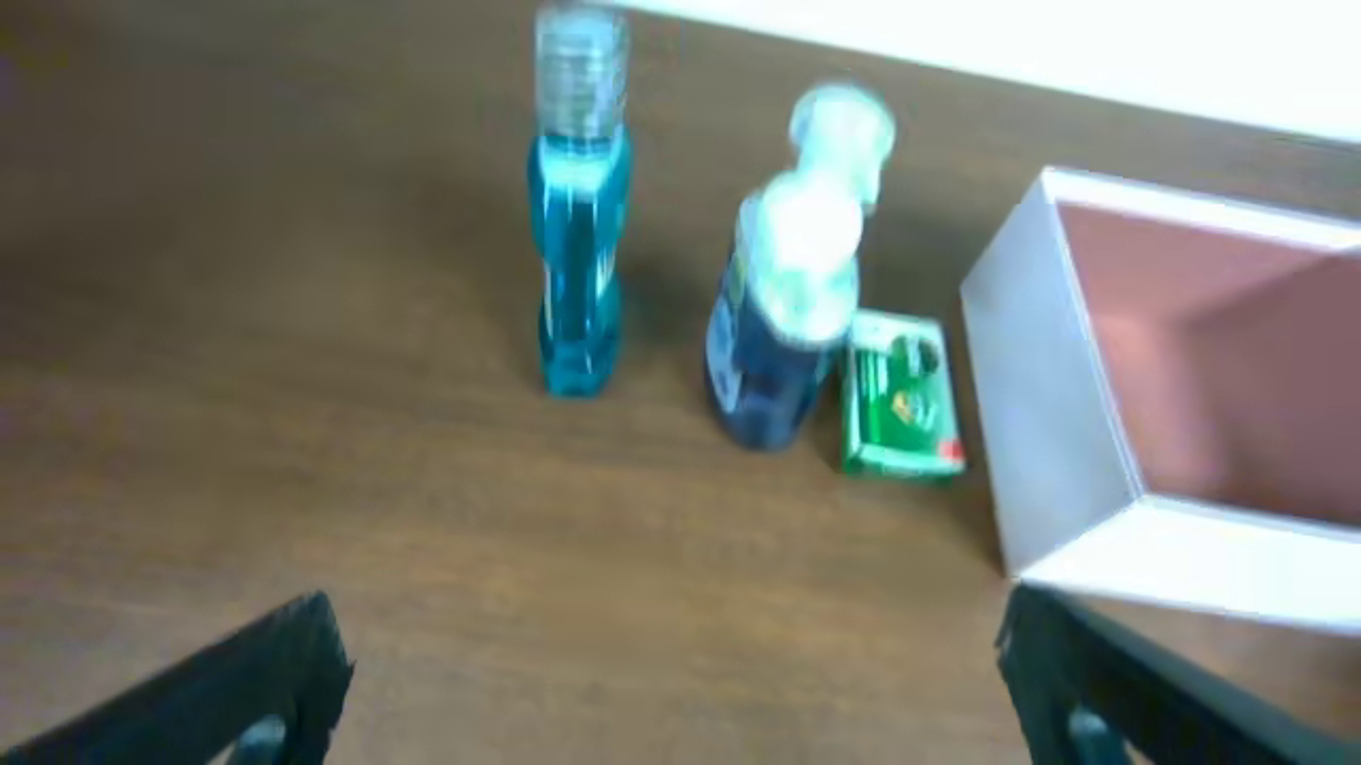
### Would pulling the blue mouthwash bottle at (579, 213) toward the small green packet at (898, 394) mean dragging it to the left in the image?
no

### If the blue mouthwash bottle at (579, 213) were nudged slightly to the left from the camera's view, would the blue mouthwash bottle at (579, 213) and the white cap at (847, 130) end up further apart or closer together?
further apart

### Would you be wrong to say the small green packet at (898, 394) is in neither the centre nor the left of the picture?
no

